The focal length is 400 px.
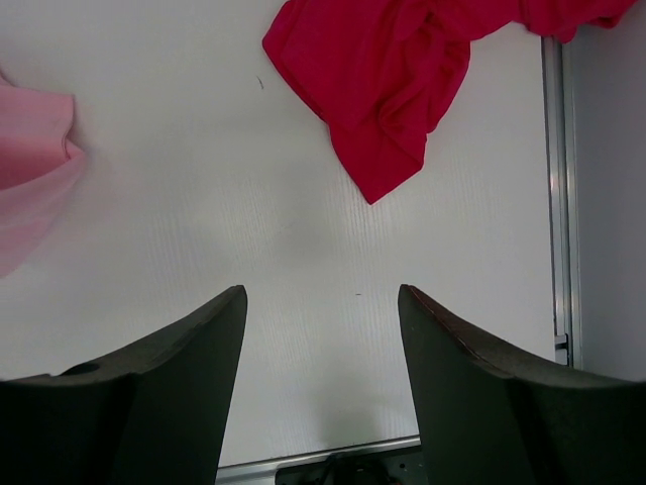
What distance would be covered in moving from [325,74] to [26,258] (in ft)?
1.171

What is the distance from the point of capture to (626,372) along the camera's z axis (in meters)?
0.439

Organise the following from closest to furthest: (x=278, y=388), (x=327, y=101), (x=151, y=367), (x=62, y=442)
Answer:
(x=62, y=442), (x=151, y=367), (x=327, y=101), (x=278, y=388)

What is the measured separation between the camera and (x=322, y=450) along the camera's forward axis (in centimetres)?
46.1

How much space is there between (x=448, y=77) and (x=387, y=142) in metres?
0.083

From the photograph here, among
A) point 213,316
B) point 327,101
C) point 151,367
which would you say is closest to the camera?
point 151,367

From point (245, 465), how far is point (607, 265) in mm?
471

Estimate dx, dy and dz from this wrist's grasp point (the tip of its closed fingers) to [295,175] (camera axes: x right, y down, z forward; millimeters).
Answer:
(-29, -93, 260)

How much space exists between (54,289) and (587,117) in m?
0.601

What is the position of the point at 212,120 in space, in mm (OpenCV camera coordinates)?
(-113, -128, 396)

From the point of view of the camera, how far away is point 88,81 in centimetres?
38.3

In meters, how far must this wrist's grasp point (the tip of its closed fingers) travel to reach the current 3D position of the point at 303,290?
0.281

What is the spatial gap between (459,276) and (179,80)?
1.175 ft

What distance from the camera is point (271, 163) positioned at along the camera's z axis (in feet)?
1.331

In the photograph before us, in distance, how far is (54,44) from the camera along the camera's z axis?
37.6 cm

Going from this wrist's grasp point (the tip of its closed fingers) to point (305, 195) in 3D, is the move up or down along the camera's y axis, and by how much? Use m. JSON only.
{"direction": "up", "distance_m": 0.072}

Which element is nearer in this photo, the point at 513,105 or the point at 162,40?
the point at 162,40

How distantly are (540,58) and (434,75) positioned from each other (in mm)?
134

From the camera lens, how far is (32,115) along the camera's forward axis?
14.89 inches

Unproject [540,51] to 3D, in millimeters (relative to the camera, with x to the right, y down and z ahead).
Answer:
(226, -205, 406)

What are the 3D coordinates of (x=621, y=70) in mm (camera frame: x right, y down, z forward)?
(298, -178, 391)

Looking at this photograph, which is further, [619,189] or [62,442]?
[619,189]

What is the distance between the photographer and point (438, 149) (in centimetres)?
41.5

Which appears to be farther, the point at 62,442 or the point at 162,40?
the point at 162,40

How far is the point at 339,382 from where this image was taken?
0.448m

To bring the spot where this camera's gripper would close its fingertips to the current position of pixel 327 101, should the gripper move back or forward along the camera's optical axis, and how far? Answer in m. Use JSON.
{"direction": "forward", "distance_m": 0.225}

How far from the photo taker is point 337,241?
423 millimetres
